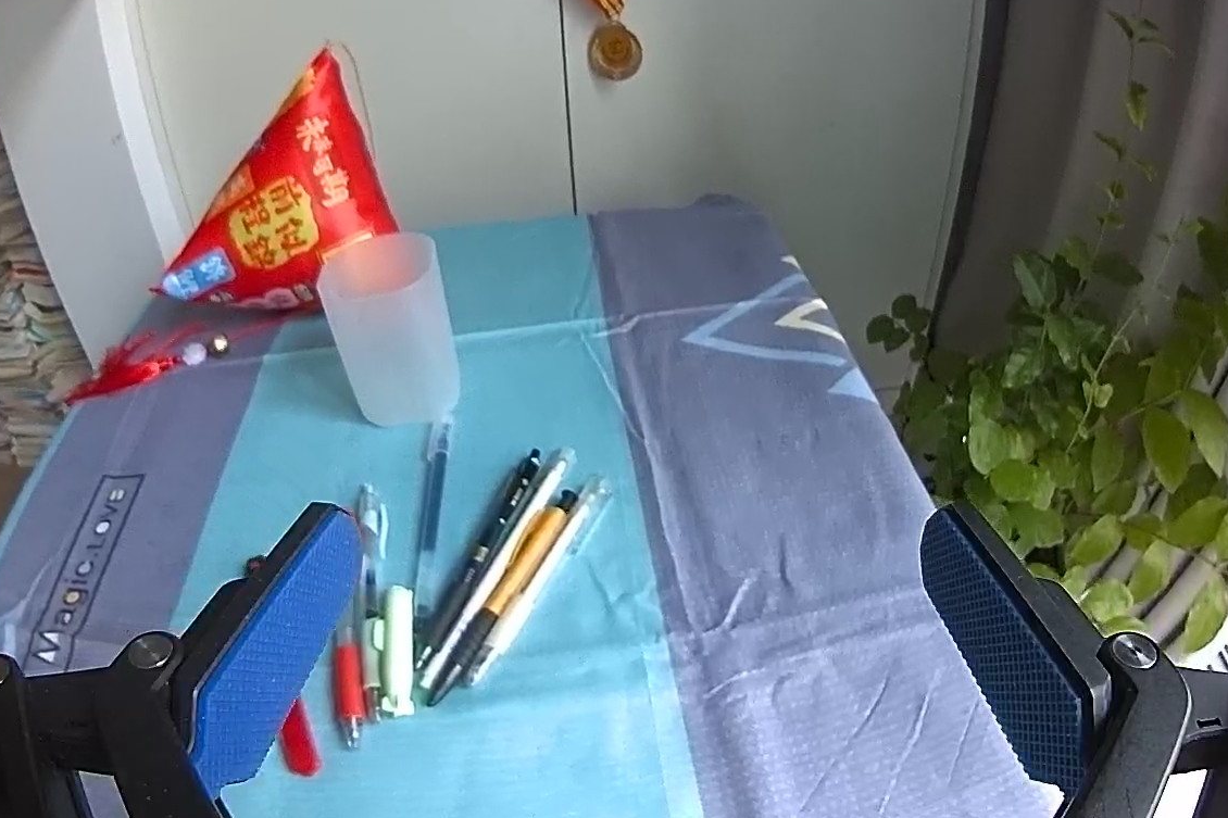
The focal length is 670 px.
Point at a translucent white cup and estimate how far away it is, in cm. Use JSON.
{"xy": [374, 327], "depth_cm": 33.7}
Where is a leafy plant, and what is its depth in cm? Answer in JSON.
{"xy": [1086, 440], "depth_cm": 50.9}
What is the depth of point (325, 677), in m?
0.240
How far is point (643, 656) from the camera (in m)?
0.256
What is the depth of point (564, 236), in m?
0.568
